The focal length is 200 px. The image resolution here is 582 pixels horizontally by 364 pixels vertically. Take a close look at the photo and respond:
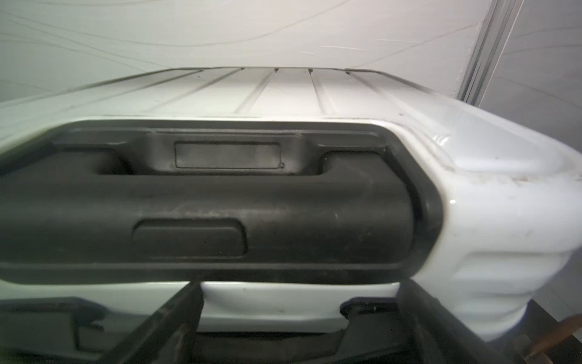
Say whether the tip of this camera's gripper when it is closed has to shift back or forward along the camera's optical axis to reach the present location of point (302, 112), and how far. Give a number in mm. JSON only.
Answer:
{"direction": "forward", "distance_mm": 45}

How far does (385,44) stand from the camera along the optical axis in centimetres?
41.4

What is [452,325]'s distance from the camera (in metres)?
0.068

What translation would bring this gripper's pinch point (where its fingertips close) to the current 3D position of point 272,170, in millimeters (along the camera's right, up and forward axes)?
(-11, 56, 16)

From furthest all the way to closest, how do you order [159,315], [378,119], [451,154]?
1. [378,119]
2. [451,154]
3. [159,315]

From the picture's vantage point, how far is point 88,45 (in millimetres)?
430

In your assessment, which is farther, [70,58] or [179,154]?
[70,58]

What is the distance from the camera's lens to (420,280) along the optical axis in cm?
9.3

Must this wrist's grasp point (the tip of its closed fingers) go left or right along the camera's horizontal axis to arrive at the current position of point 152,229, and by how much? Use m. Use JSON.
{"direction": "left", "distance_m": 0.054}

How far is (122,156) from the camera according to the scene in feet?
0.349

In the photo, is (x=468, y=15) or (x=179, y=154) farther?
(x=468, y=15)

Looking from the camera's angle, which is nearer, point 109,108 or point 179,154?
point 179,154

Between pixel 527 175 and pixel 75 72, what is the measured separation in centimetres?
72.4

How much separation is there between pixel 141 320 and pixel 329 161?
12.2 cm

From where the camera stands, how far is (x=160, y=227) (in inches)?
3.07

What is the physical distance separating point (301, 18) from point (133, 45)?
1.176ft

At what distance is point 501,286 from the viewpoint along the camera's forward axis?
0.313 feet

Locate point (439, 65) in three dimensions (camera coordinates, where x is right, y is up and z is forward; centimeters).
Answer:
(31.6, 23.0, 43.4)

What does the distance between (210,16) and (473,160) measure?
50.0cm

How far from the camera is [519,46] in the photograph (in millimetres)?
402

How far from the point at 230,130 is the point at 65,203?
0.070m

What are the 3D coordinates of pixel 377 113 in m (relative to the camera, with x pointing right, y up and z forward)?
(0.060, 0.044, 0.143)

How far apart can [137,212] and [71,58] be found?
609 millimetres

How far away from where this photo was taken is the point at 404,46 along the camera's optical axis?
1.362 feet

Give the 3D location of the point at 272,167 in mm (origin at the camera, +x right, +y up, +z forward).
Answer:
(-10, 7, 111)

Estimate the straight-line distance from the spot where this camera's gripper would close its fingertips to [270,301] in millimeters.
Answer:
11

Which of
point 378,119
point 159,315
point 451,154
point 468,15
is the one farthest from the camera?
point 468,15
